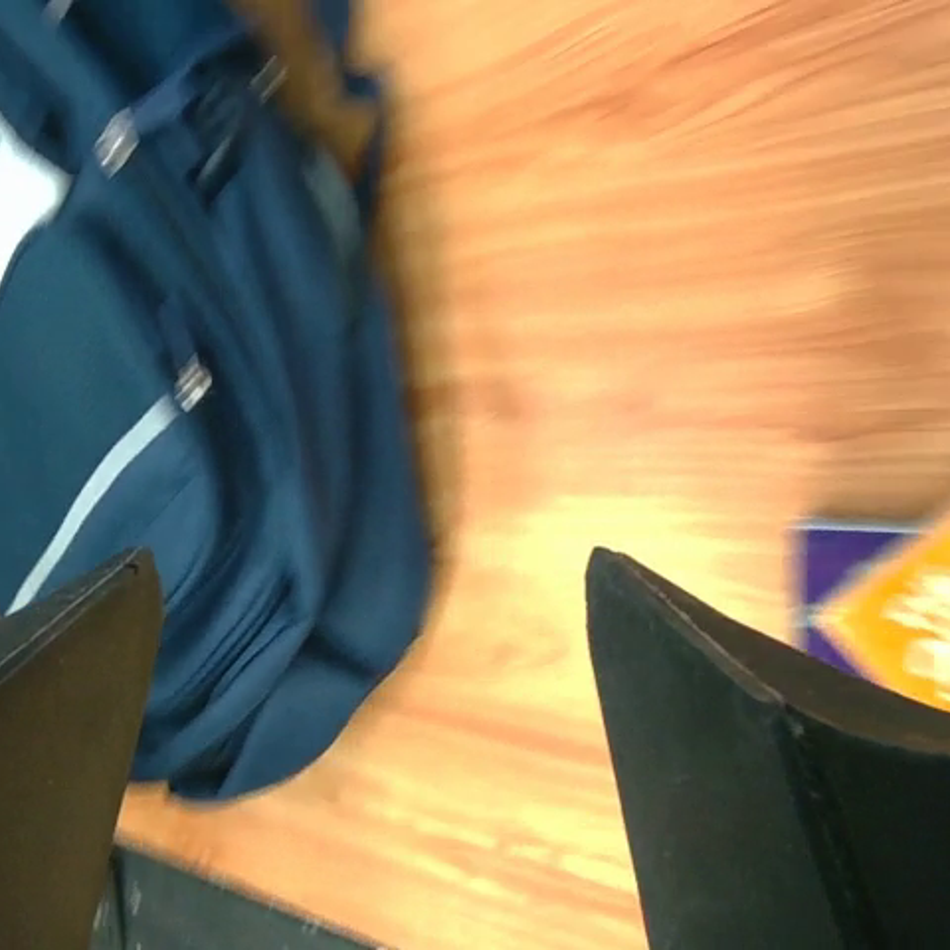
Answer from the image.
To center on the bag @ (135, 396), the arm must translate left.
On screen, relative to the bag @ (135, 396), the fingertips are lower.
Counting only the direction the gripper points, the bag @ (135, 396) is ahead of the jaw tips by 6.1 inches.
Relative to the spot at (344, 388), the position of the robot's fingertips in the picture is lower.
